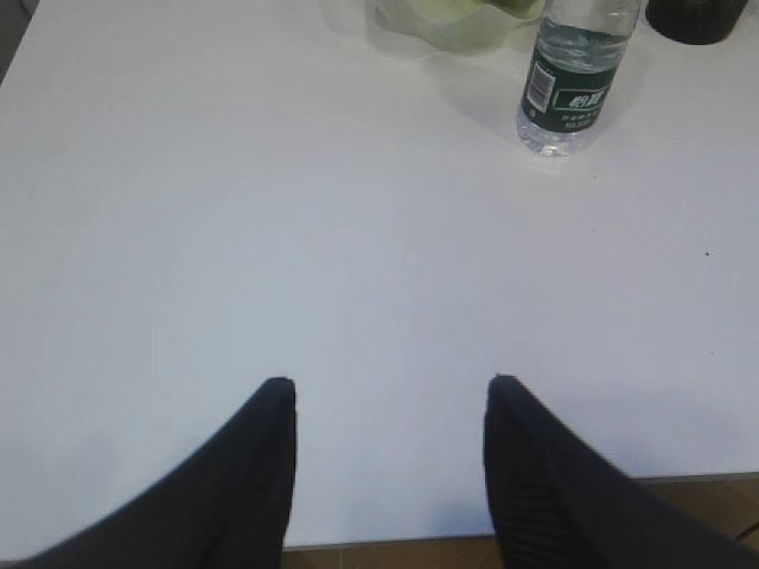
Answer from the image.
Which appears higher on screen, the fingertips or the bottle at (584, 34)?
the bottle at (584, 34)
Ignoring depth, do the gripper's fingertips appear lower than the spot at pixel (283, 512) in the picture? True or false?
false
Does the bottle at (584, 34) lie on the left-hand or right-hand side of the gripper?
right
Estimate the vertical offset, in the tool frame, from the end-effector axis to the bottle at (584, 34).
up by 7.5 cm
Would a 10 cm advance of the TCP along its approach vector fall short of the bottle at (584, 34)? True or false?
true
